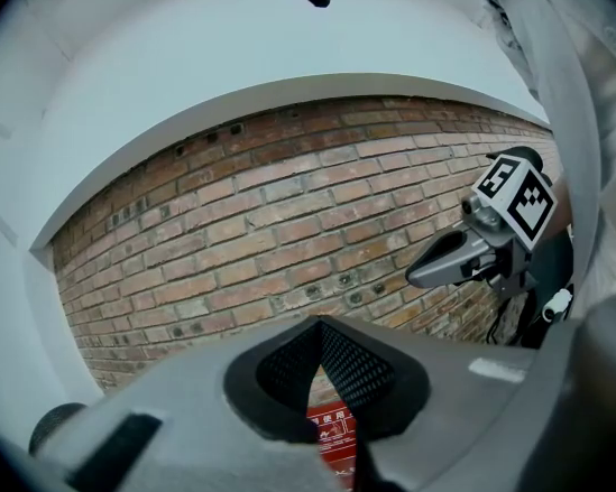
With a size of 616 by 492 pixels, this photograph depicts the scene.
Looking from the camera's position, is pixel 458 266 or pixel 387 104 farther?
pixel 387 104

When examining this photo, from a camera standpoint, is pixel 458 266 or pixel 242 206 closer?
pixel 458 266

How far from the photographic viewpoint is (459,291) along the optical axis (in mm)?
496

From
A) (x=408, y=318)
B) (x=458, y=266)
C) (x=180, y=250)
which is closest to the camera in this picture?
(x=458, y=266)

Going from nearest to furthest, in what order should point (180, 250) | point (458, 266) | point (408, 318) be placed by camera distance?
point (458, 266) < point (180, 250) < point (408, 318)

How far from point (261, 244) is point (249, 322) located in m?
0.220

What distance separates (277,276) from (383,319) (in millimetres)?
344

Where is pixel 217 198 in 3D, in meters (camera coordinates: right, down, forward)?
(-0.254, -0.129, 0.429)

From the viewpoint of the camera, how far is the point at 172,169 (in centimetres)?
41.2

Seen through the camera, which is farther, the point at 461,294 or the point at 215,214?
the point at 461,294

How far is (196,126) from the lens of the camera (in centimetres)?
34.4

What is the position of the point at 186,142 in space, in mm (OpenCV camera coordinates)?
(-383, -318, 412)

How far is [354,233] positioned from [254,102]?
44.4 cm

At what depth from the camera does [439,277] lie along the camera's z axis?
0.163m

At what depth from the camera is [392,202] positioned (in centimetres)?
46.6

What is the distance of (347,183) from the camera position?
457 mm

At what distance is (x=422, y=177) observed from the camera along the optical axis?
47.3 cm

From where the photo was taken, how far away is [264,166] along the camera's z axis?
1.431ft

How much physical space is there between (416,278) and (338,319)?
136 mm

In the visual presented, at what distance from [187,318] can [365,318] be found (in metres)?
0.524

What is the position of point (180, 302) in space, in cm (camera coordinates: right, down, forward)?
(-37.9, 17.1, 42.7)

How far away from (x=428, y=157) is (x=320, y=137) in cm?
39.0

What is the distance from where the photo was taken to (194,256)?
1.401ft
